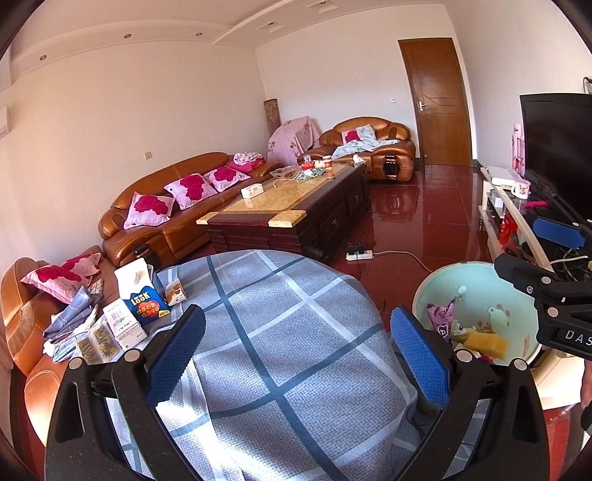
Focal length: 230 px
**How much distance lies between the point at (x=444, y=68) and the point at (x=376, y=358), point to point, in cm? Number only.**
411.1

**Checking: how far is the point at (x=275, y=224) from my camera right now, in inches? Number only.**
44.0

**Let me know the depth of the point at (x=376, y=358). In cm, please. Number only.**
21.7

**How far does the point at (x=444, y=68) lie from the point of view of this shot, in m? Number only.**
2.309

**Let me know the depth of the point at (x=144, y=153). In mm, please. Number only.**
2294

